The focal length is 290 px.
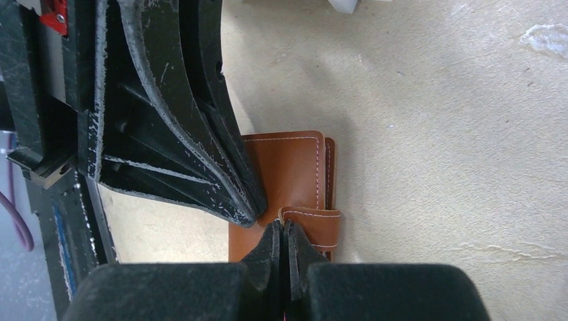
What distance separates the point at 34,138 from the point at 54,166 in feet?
0.050

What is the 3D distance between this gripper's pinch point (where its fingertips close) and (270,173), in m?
0.028

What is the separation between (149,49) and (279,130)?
11.7cm

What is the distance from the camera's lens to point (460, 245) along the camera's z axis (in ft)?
0.459

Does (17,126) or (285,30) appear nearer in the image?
(17,126)

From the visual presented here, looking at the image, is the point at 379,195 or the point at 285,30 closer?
the point at 379,195

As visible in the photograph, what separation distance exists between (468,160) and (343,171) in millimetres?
64

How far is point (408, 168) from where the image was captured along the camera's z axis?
15.3 cm

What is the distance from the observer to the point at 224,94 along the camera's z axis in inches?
5.33

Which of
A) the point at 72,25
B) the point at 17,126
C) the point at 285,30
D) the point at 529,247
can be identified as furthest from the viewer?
the point at 285,30

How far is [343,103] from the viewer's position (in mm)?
173

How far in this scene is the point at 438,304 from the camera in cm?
3.1

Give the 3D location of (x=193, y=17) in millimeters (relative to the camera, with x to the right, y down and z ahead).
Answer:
(-35, -54, 105)

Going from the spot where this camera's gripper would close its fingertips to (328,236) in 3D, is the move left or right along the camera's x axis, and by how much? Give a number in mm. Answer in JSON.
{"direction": "right", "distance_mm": 22}

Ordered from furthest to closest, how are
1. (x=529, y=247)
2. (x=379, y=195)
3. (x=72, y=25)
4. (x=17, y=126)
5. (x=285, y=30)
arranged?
(x=285, y=30) > (x=379, y=195) > (x=529, y=247) > (x=17, y=126) > (x=72, y=25)

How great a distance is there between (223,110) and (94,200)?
280 mm

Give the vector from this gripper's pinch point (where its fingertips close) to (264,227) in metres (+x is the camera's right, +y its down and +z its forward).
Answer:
(-0.012, 0.009, 0.018)

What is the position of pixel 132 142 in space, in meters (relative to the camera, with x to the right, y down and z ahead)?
(-0.070, -0.010, 0.130)

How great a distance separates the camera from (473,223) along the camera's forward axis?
5.41 inches

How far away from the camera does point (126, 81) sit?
0.101 m

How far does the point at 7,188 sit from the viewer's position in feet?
1.478

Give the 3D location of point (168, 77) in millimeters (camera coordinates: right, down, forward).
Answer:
(-41, -30, 98)

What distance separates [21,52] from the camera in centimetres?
8.3

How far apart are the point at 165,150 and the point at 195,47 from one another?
49 mm

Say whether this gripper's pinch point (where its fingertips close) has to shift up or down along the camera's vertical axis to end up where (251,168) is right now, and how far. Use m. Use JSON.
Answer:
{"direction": "up", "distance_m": 0.024}

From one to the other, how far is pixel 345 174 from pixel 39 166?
14.5 cm

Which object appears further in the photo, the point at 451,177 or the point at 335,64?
the point at 335,64
